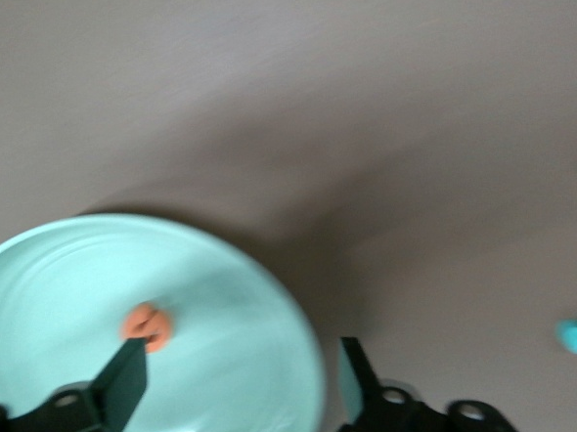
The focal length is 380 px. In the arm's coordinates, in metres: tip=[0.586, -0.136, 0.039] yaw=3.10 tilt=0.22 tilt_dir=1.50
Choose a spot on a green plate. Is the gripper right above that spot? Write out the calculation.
Green plate: pixel (41, 307)
Where the gripper would land: (246, 314)
Gap right in the picture ~ -0.108 m
Gap up in the picture ~ 0.003 m
Picture right, in the arm's axes = (cos(yaw), sin(yaw)) = (cos(3.10), sin(3.10)) = (-0.999, 0.042)
Picture up, in the arm's axes = (-sin(yaw), cos(yaw)) = (-0.042, -0.999)
Move = gap right * picture right + gap up * picture up = -0.108 * (-0.999, 0.042) + 0.003 * (-0.042, -0.999) = (0.108, -0.008) m
Goal = tip + move = (0.586, -0.136) + (0.108, -0.008) = (0.694, -0.144) m
Distance to move = sqrt(0.108**2 + (-0.008)**2) = 0.108 m
Lined up (within 0.02 m)? 0.108 >= 0.02, so no
